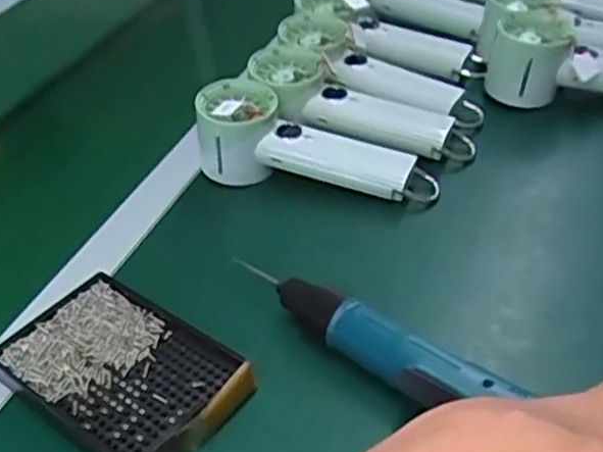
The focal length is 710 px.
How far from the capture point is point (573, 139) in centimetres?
58.3

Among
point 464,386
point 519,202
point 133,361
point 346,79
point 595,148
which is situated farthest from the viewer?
point 346,79

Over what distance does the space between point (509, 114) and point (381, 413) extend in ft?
1.051

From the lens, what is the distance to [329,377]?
41.7 cm

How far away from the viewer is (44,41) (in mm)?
1421

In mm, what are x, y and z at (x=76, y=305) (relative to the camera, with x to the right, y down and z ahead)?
(-144, 51, 455)

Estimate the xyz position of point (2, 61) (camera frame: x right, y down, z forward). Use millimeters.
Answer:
(-574, -315, 1382)

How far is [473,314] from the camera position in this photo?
16.99 inches

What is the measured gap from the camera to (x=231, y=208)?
0.577m

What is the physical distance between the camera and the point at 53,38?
1.423 metres

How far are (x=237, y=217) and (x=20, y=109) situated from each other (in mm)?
754

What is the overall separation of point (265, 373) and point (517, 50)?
327 millimetres

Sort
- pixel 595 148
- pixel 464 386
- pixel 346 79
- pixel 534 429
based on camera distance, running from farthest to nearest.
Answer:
pixel 346 79 → pixel 595 148 → pixel 464 386 → pixel 534 429

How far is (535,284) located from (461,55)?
0.278 m

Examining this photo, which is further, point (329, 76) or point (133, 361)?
point (329, 76)

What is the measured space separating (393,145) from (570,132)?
0.154 m

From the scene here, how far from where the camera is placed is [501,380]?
0.358m

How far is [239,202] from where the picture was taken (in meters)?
0.574

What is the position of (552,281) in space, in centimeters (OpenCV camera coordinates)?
(16.4, 3.6, 46.4)

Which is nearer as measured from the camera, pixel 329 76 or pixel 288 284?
pixel 288 284

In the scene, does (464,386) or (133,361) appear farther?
(133,361)

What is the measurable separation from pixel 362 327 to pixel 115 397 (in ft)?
0.476

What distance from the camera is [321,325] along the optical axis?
0.417 meters
